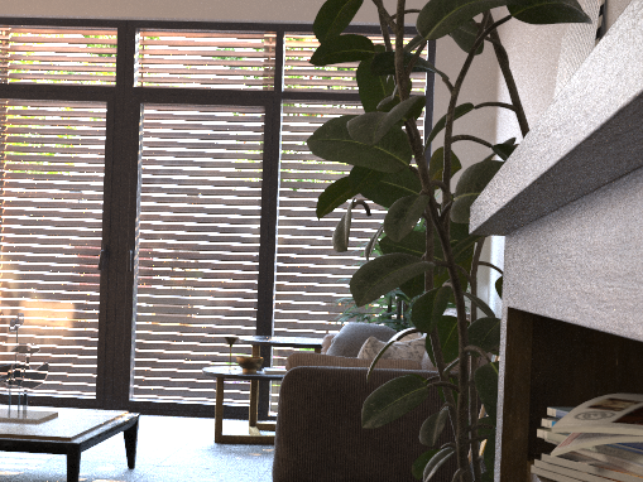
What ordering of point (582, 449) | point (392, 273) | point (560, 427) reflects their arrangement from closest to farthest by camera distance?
point (560, 427) < point (582, 449) < point (392, 273)

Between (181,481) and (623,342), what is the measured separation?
447 centimetres

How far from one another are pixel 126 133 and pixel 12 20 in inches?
47.8

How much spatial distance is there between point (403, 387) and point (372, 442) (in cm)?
287

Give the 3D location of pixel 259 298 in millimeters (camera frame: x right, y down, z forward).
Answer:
(-454, 423, 8196)

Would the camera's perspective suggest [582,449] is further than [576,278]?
Yes

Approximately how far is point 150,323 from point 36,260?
997mm

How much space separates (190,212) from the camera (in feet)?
27.4

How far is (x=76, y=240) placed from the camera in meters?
8.40

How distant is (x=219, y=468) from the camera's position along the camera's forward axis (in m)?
6.04

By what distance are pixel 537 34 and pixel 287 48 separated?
3.28 metres

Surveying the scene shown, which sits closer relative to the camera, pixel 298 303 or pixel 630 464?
pixel 630 464

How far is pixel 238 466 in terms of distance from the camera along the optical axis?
6146mm

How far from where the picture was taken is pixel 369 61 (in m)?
2.73

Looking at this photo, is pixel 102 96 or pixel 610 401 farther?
pixel 102 96

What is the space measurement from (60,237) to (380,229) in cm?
657

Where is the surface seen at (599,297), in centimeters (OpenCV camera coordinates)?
(18, 4, 72)

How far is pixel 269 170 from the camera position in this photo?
823cm

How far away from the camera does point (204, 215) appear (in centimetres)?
834

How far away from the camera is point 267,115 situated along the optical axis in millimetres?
8245

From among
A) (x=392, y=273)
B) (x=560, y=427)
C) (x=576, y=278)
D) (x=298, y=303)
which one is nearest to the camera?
(x=576, y=278)

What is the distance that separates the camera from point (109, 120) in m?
8.34

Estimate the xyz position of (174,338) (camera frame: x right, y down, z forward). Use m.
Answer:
(-1.09, 0.73, 8.32)
